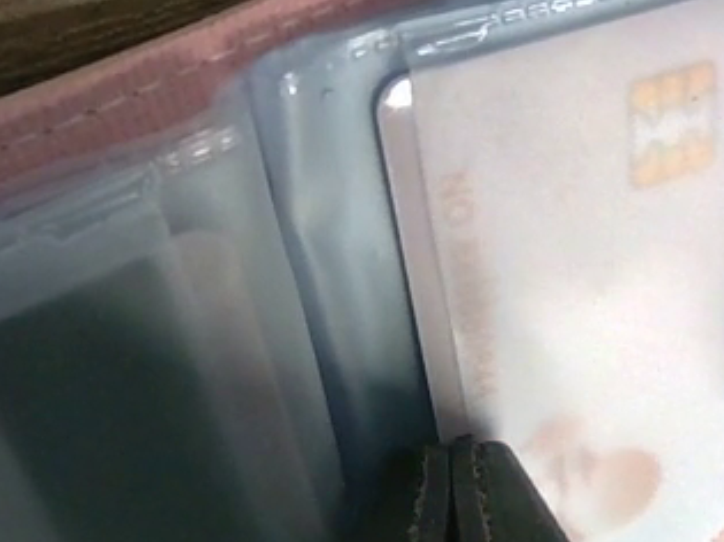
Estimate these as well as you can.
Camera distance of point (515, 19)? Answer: around 2.7 inches
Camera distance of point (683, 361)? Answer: around 3.7 inches
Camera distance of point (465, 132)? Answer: around 2.9 inches
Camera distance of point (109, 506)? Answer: around 2.7 inches
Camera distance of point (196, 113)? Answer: around 2.5 inches
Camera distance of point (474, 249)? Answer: around 3.1 inches
